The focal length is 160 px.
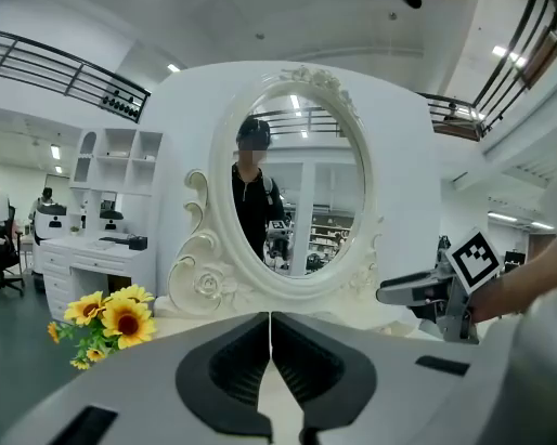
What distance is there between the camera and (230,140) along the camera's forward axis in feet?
1.062

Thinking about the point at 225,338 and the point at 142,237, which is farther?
the point at 142,237

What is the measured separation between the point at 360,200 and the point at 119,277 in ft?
5.207

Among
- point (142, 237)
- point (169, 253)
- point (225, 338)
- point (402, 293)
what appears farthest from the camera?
point (169, 253)

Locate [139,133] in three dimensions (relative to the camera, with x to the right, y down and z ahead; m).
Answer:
(-1.320, -0.891, 1.177)

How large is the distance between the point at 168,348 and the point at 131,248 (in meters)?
1.602

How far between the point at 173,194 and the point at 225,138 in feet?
4.841

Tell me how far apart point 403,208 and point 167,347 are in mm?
917

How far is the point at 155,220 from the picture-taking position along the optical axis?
4.381 feet

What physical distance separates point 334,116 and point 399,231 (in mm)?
574

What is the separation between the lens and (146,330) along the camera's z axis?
19.3 centimetres

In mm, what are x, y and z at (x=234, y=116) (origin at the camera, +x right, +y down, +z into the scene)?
(-94, -239, 326)

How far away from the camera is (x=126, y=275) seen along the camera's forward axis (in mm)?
883

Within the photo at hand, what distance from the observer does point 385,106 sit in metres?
0.772

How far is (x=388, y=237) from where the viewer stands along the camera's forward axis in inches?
26.72

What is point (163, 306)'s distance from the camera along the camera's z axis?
27.1 centimetres

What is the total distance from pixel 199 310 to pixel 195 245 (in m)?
0.144

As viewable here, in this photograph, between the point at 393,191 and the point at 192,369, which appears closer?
the point at 192,369

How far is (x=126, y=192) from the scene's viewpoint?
1.176 metres

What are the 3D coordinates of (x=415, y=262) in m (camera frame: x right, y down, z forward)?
(0.668, 0.183, 0.657)

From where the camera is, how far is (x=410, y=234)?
67.1 centimetres

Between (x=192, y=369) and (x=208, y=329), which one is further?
(x=208, y=329)

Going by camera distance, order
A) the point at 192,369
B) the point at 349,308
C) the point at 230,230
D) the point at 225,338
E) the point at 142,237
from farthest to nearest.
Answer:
the point at 142,237
the point at 349,308
the point at 230,230
the point at 225,338
the point at 192,369
